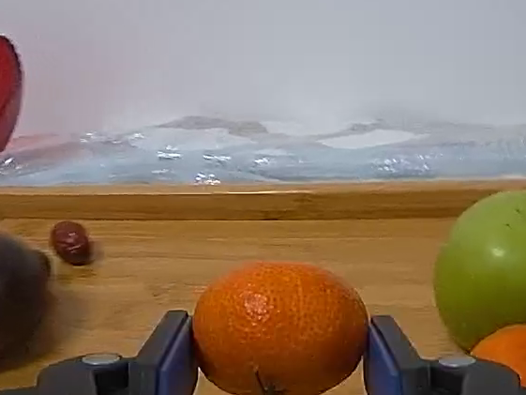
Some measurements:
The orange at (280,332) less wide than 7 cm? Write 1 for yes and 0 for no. 1
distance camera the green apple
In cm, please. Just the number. 21.7
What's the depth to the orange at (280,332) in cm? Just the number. 12.8
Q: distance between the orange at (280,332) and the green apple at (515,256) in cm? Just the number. 11.7
